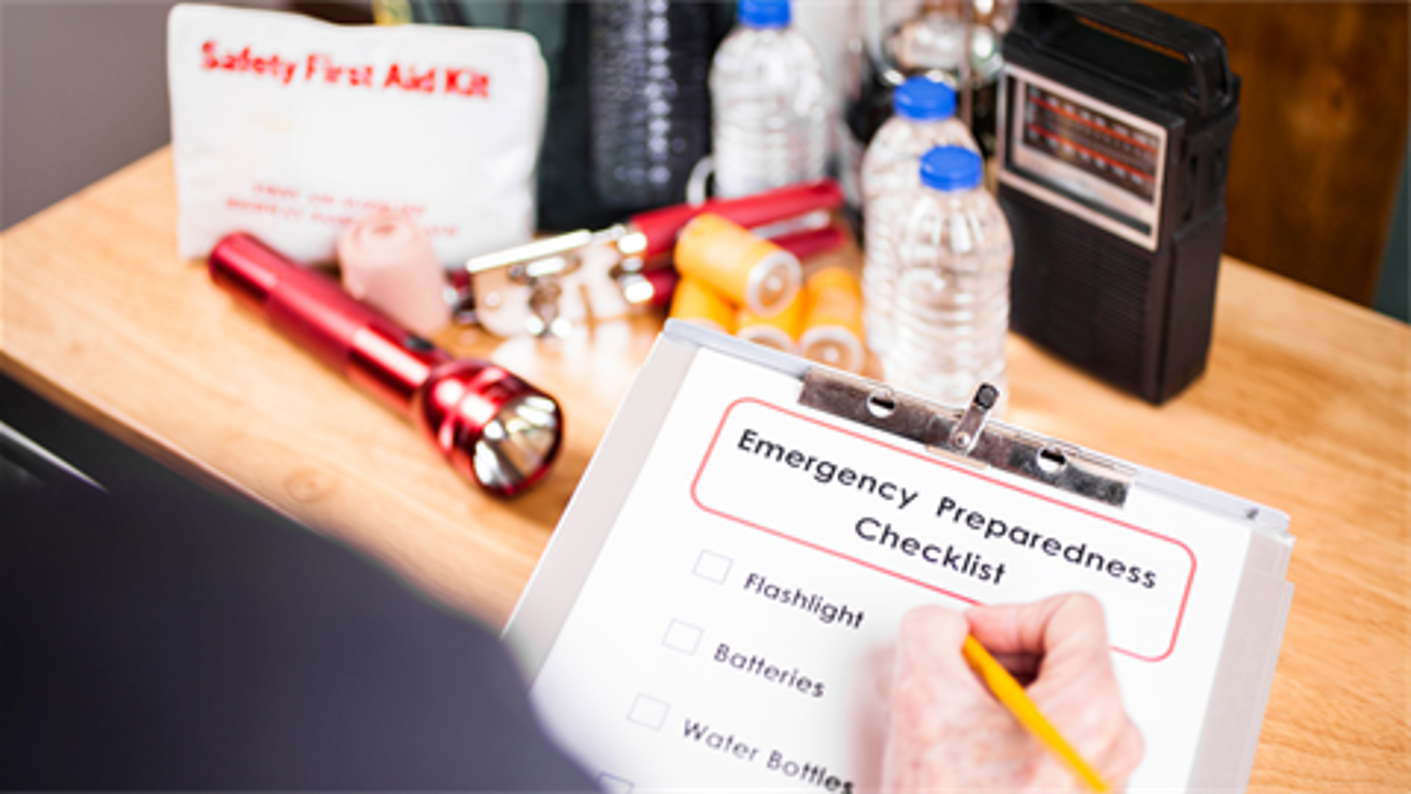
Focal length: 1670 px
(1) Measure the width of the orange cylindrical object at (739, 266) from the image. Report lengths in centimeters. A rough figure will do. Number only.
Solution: 3
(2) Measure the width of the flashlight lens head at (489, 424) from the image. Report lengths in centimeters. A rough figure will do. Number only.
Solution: 5
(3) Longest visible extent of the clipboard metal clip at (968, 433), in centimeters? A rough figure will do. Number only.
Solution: 13
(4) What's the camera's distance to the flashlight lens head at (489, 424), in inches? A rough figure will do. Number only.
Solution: 31
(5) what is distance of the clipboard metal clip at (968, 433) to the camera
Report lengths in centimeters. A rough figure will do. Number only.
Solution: 62
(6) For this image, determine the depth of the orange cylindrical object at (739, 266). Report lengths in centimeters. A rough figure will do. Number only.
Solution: 86
